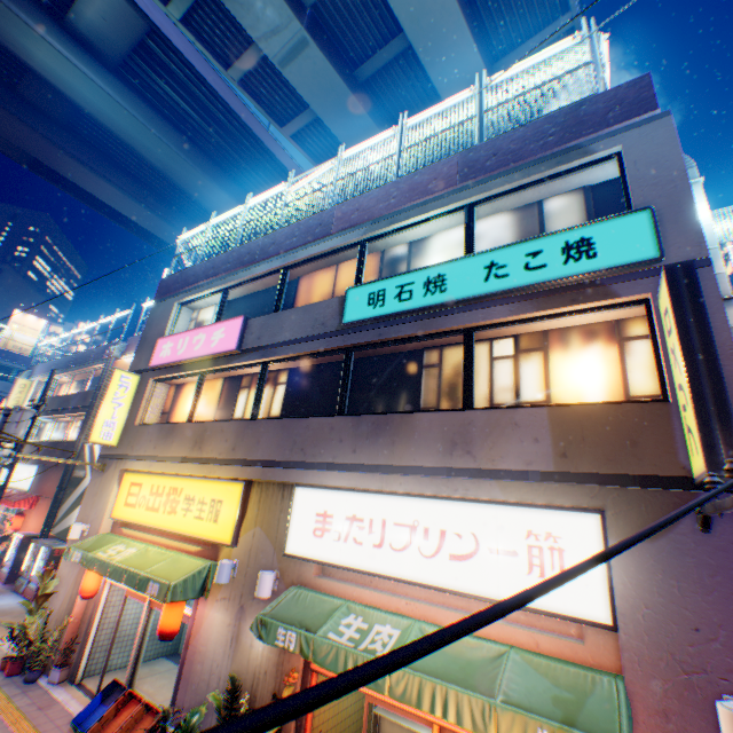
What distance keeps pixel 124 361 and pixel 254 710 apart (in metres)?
23.5

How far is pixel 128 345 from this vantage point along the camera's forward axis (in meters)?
21.1

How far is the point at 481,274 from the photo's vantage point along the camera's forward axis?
688 centimetres

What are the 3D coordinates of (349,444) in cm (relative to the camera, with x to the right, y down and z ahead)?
(-33, 154, 720)

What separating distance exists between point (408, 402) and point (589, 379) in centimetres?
325

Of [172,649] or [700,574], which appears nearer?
[700,574]

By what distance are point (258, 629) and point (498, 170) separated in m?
9.65

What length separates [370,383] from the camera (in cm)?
830

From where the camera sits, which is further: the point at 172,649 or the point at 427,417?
the point at 172,649

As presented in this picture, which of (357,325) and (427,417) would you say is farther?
(357,325)

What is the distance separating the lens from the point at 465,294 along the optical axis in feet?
22.7

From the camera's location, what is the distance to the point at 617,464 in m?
4.82

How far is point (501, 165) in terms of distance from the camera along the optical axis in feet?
25.0

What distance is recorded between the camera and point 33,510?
20.0m

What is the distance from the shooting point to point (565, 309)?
5.96m

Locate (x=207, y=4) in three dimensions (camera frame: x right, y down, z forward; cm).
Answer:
(-695, -1589, 1606)

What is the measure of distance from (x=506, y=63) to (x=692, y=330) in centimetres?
1831

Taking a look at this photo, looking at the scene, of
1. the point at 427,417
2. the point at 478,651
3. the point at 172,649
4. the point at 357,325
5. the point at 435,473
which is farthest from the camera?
the point at 172,649

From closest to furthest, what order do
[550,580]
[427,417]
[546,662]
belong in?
[550,580] → [546,662] → [427,417]

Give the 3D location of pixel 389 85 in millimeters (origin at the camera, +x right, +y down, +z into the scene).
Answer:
(1160, -13893, 18109)

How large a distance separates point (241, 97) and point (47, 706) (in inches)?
1082

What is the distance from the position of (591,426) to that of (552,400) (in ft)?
3.31

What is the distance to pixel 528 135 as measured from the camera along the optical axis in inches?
296
